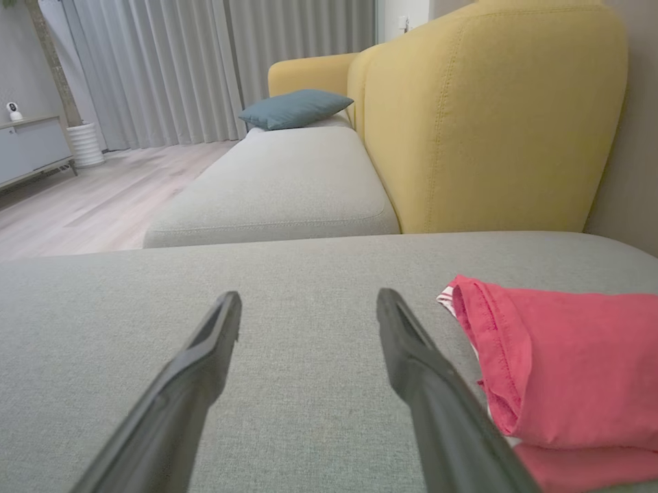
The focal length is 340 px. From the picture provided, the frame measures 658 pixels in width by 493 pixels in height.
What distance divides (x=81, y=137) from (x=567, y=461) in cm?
381.2

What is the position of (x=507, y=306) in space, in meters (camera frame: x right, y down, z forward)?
(0.134, 0.046, 0.261)

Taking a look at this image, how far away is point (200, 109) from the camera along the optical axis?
143.25 inches

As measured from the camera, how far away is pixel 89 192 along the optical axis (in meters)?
2.28

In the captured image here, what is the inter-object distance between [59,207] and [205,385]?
2565mm

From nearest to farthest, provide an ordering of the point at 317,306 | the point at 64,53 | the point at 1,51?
1. the point at 317,306
2. the point at 1,51
3. the point at 64,53

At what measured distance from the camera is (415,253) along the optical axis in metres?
0.45

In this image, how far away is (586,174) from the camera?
23.00 inches

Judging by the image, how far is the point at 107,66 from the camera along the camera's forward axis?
3.44 m

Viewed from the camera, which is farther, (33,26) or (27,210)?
(33,26)

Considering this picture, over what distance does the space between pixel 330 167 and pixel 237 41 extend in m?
3.19

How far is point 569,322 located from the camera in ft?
0.84

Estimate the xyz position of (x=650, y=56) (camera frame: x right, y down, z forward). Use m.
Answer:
(0.459, -0.272, 0.508)

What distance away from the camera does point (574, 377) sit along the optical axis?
0.22 m

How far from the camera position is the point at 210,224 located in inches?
27.33

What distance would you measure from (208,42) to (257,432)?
13.023 feet

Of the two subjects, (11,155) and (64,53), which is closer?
(11,155)

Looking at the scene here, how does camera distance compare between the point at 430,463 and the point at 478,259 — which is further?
the point at 478,259

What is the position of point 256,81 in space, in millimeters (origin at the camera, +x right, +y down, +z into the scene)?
(-752, -1699, 3569)

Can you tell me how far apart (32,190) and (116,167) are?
2.215 ft

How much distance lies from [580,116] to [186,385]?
664 millimetres

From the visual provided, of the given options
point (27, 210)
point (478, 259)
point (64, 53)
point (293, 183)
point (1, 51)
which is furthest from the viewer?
point (64, 53)

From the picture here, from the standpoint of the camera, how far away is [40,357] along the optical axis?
0.30 meters
